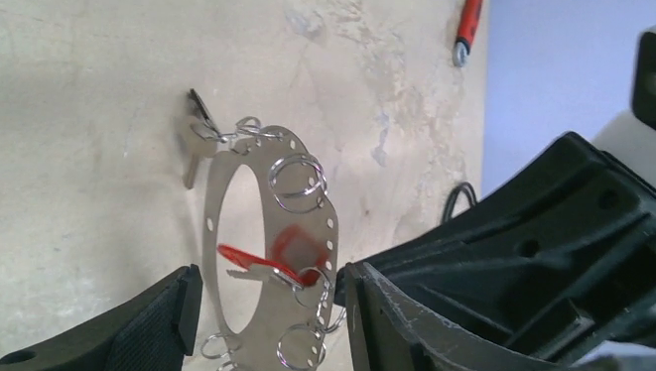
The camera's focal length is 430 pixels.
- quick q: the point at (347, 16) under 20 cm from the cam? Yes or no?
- no
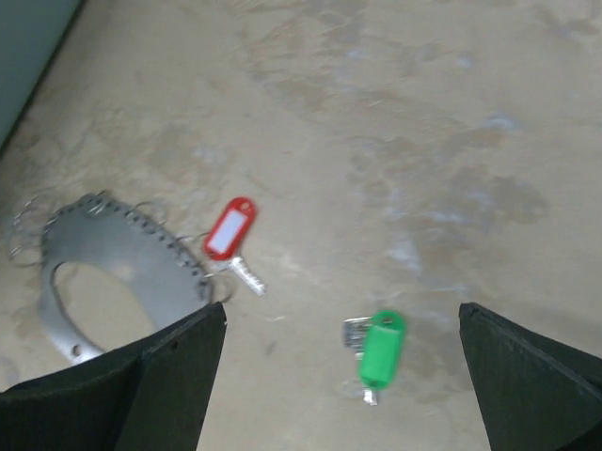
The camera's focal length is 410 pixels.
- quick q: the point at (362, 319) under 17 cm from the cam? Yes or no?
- no
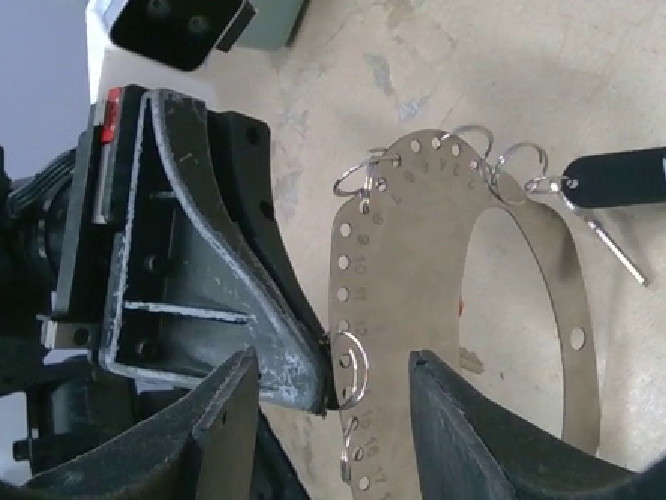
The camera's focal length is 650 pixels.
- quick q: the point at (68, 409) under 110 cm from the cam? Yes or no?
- yes
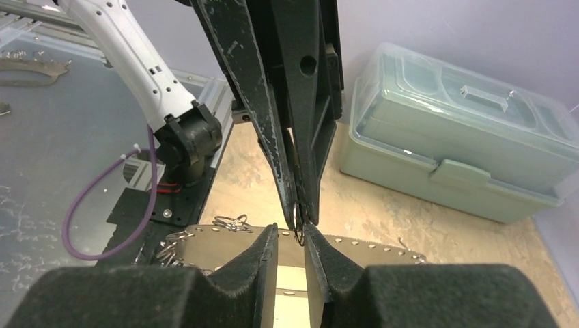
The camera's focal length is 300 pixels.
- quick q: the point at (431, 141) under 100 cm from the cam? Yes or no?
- yes
